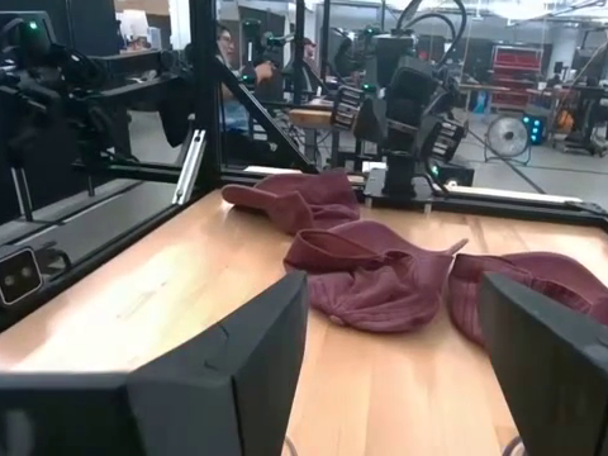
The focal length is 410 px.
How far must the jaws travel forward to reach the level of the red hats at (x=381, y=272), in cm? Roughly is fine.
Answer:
Ignoring sideways offset, the red hats at (x=381, y=272) is ahead of the fingertips along the tool axis by 33 centimetres.
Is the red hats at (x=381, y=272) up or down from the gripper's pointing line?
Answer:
For pointing at the red hats at (x=381, y=272), the required vertical shift in the tool frame is down.
